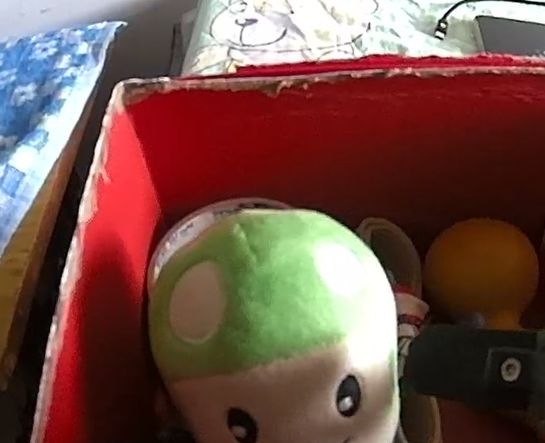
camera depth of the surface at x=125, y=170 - 0.241 m.
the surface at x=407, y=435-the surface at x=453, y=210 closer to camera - The surface at x=407, y=435.
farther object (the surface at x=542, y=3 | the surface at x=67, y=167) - The surface at x=542, y=3.
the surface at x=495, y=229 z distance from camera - 0.273 m.
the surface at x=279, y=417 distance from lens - 0.160 m.
